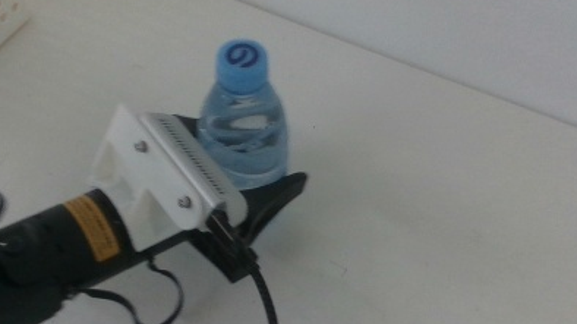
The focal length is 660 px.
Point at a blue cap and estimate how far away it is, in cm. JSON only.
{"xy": [243, 56], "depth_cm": 36.9}
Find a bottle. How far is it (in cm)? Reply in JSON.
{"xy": [243, 123], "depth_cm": 38.9}
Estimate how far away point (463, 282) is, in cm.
49.8
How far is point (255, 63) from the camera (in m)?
0.367
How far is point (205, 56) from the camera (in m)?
0.611
